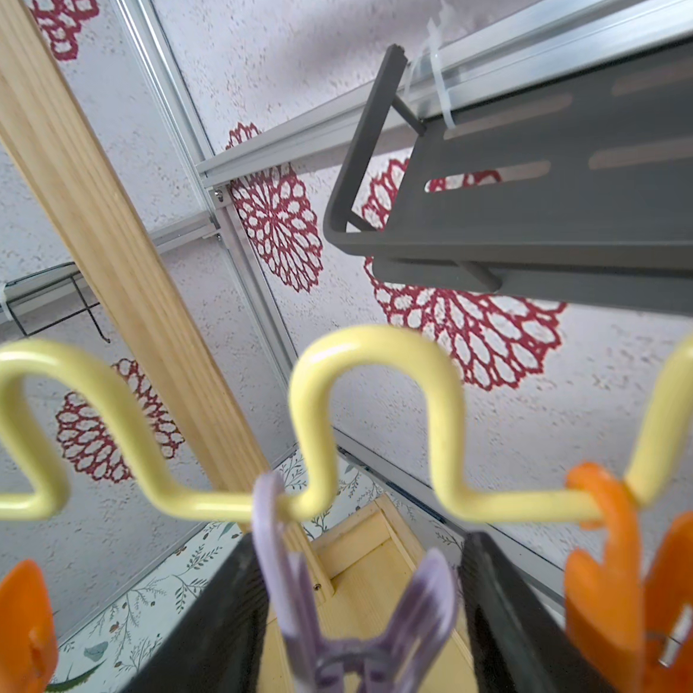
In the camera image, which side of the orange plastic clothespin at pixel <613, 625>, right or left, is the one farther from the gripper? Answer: right
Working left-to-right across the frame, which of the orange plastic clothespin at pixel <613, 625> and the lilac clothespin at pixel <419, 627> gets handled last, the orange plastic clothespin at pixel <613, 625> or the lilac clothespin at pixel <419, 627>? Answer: the orange plastic clothespin
